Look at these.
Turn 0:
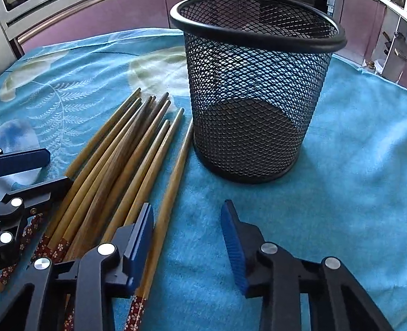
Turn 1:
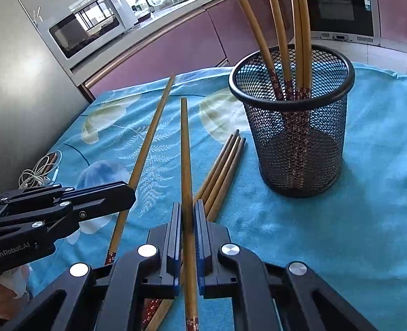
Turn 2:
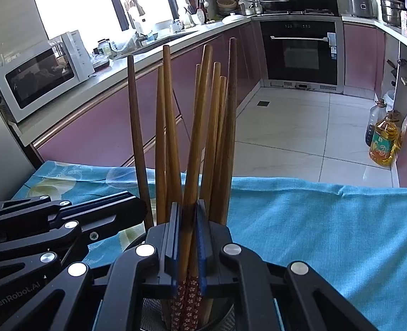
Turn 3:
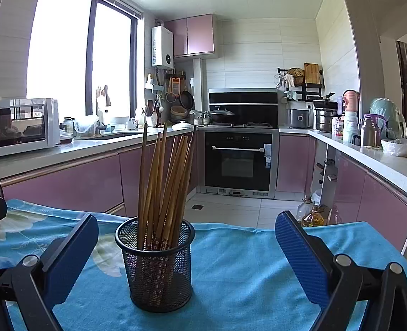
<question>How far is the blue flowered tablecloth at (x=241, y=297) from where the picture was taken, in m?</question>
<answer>Maybe 0.244 m.</answer>
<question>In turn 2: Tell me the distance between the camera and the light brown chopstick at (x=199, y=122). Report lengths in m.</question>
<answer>0.130 m, roughly.</answer>
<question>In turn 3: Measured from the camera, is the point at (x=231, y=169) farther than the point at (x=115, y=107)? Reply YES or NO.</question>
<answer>YES</answer>
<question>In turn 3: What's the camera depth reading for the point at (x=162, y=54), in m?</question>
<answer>2.423 m.</answer>
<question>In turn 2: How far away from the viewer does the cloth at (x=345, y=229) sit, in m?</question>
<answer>0.211 m from the camera.</answer>
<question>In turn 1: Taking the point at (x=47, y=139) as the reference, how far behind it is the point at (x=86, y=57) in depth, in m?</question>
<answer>It's 0.287 m farther away.</answer>
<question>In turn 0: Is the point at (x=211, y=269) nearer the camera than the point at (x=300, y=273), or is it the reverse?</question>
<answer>The point at (x=300, y=273) sits closer.</answer>
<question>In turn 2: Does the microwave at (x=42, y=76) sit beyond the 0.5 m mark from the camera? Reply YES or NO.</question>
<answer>YES</answer>
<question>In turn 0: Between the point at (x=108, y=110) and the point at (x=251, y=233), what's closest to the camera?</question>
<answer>The point at (x=251, y=233) is in front.</answer>
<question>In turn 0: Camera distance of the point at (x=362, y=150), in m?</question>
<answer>About 0.150 m from the camera.</answer>
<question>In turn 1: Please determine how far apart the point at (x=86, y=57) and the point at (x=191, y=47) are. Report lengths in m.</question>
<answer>Looks like 0.485 m.</answer>
